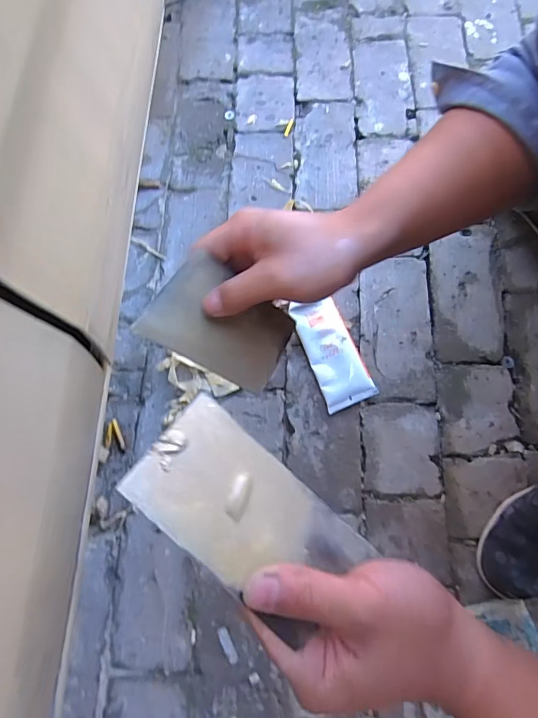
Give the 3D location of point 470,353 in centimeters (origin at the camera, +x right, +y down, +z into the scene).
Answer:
(30.4, -1.2, 66.4)

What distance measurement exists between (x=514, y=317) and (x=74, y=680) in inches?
30.36

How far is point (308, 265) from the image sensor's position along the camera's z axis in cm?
29.1

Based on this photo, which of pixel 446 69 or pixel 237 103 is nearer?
pixel 446 69

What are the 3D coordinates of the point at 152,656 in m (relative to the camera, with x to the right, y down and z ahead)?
(-0.143, 0.364, 0.623)

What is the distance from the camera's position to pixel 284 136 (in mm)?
750

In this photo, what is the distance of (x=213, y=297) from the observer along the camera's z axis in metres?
0.316

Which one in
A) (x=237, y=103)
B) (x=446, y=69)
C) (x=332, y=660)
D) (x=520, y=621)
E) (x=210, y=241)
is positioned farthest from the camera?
(x=237, y=103)

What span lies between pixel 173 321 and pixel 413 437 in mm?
456

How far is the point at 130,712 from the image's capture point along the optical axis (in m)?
0.614

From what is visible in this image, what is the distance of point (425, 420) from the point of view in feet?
2.149

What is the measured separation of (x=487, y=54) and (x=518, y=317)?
20.11 inches

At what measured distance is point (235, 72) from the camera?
783 millimetres

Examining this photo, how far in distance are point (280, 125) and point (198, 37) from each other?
0.270 m

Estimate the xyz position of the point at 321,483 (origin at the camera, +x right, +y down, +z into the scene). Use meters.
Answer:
(0.075, 0.168, 0.650)

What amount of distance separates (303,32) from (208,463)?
87.2 cm

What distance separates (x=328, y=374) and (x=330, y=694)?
17.77 inches

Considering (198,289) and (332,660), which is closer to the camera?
(332,660)

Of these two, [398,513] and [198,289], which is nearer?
[198,289]

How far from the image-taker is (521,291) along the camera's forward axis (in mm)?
663

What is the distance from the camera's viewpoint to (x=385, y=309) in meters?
0.685

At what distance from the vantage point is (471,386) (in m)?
0.656

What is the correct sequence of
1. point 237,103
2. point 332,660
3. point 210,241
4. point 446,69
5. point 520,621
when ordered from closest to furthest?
point 332,660, point 210,241, point 446,69, point 520,621, point 237,103
